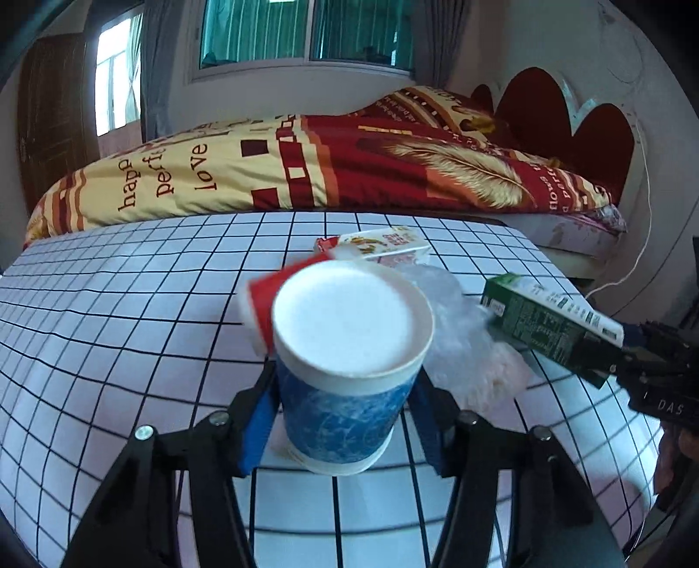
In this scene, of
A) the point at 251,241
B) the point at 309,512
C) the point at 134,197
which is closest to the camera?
the point at 309,512

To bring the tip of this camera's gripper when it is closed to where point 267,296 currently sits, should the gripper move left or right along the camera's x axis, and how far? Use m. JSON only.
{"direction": "left", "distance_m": 0.045}

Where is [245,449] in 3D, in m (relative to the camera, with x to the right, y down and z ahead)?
(-0.029, 0.046, 0.067)

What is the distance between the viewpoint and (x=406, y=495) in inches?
4.56

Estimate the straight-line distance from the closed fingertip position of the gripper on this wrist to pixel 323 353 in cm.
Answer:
5.8

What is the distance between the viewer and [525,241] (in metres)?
0.377

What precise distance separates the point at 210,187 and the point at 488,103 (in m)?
1.772

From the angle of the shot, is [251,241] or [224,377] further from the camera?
[251,241]

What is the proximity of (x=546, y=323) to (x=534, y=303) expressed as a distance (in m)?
0.019

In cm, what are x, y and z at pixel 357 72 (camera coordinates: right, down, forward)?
(10.5, -152.5, 132.4)

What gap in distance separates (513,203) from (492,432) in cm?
55.0

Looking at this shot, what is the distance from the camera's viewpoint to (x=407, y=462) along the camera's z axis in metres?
0.132

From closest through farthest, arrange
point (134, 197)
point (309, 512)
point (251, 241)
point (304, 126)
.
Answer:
point (309, 512) → point (251, 241) → point (134, 197) → point (304, 126)

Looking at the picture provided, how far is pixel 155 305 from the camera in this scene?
21.9cm

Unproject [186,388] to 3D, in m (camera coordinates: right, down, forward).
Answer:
(-0.111, 0.064, 0.159)

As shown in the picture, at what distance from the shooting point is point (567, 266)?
625 mm

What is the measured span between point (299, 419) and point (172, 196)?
462mm

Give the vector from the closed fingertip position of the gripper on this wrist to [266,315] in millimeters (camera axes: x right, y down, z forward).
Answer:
(-44, -25, 21)

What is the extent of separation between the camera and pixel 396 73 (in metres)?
1.353

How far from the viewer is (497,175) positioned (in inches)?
17.55

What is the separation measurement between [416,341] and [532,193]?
0.599 metres

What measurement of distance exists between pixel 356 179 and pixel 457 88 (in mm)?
1823

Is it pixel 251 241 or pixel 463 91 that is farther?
pixel 463 91

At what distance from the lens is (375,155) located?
1.354 feet

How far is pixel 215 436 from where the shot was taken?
66 millimetres

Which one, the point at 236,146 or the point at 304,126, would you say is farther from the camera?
the point at 304,126

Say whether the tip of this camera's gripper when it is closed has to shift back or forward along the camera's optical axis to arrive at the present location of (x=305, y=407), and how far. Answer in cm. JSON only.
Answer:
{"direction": "back", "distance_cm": 4.4}
